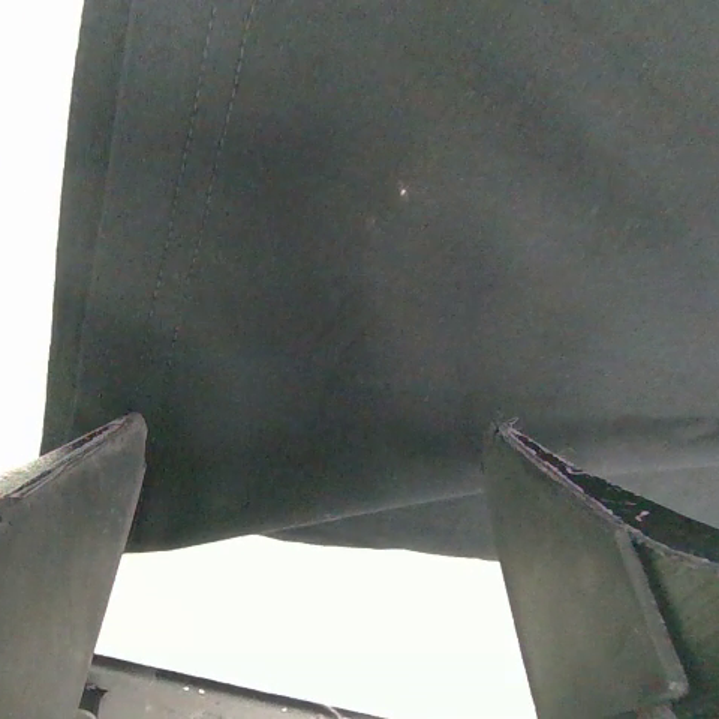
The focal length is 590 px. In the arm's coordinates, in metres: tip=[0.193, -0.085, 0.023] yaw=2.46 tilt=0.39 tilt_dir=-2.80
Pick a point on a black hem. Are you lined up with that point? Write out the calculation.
Black hem: pixel (210, 517)
Where the gripper would land: (301, 394)
Error right in the picture: about -0.028 m
Error up in the picture: about -0.041 m
Picture right, in the arm's axes = (cos(yaw), sin(yaw)) = (cos(2.46), sin(2.46)) = (-0.777, 0.630)
Picture up, in the arm's axes = (-sin(yaw), cos(yaw)) = (-0.630, -0.777)
Move = error right * picture right + error up * picture up = -0.028 * (-0.777, 0.630) + (-0.041) * (-0.630, -0.777) = (0.048, 0.014) m
New position = tip + move = (0.193, -0.085) + (0.048, 0.014) = (0.241, -0.071) m
Distance to move = sqrt(0.048^2 + 0.014^2) = 0.050 m
Lined up (within 0.02 m)? 0.050 >= 0.02, so no
